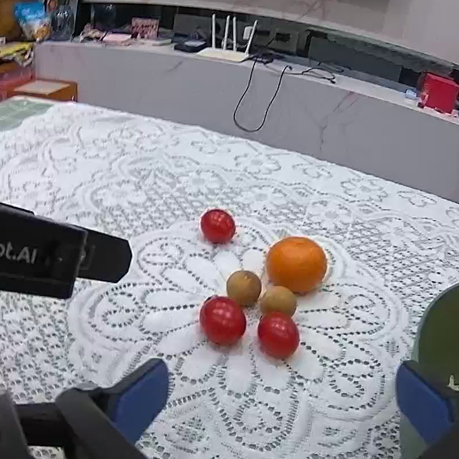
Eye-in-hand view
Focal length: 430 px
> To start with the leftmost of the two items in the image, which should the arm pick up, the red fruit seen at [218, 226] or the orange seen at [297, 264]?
the red fruit
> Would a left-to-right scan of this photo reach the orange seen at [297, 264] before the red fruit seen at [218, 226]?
no
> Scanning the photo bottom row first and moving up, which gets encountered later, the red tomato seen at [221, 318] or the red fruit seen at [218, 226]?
the red fruit
